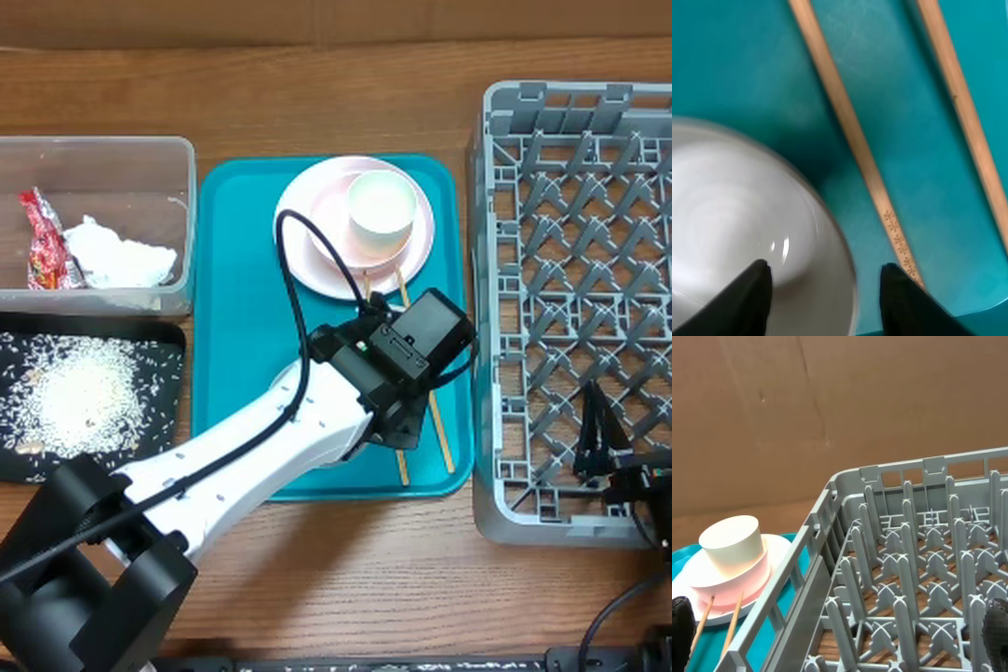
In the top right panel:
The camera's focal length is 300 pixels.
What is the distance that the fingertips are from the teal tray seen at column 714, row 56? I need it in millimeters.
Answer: around 104 millimeters
